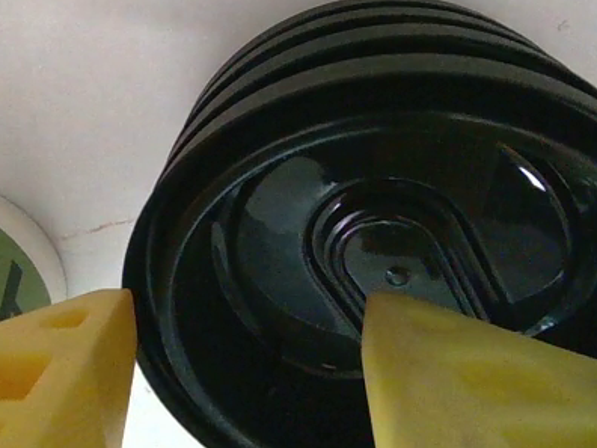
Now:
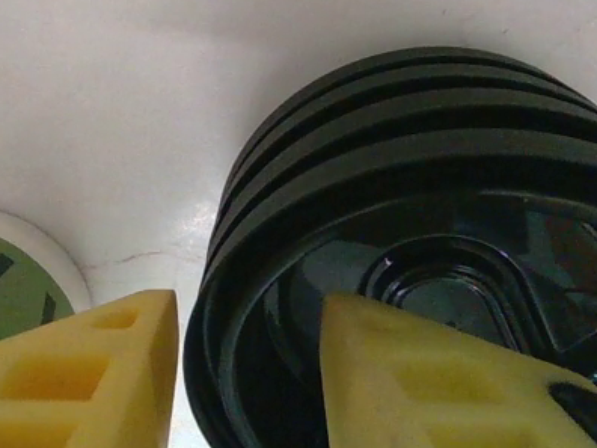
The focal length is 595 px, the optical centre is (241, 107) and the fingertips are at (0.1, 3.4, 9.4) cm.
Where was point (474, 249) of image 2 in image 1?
[418, 194]
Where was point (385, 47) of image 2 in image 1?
out of view
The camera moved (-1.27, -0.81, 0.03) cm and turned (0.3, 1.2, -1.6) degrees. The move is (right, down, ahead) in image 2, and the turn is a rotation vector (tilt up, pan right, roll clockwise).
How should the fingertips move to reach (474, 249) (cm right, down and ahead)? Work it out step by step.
In image 1: (418, 194)
Lens distortion: small
Corrected for the turn = (418, 194) rotated by (-0.3, -1.2, 1.6) degrees = (402, 201)
Parallax in x = 402 - 474 = -72 px
Pixels from centre = 402 - 241 = 161 px
Depth = (focal length * move right - pixels from centre * move ahead) / parallax = (595 * (-1.27) - 161 * 0.03) / (-72) = (-755.65 - 4.83) / (-72) = -760.48 / (-72) = 10.6 cm
Right of the camera = (x - centre x) * depth / focal length = (474 - 241) * 10.6 / 595 = 4.2 cm
Down from the camera = (y - centre y) * depth / focal length = (249 - 107) * 10.6 / 595 = 2.5 cm
Offset = (right, down, depth) - fingertips = (4.2, 2.5, 10.6) - (0.1, 3.4, 9.4) = (4.1, -0.9, 1.2) cm
Between the fingers? maybe
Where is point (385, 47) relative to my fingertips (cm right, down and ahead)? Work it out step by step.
In image 1: out of view, so can't triangulate
Estimated depth ≈ 13.3 cm
Right of the camera = (x - centre x) * depth / focal length = (385 - 241) * 13.3 / 595 = 3.2 cm
Down from the camera = (y - centre y) * depth / focal length = (47 - 107) * 13.3 / 595 = -1.3 cm
Offset = (right, down, depth) - fingertips = (3.2, -1.3, 13.3) - (0.1, 3.4, 9.4) = (3.1, -4.7, 3.9) cm
Between the fingers? no
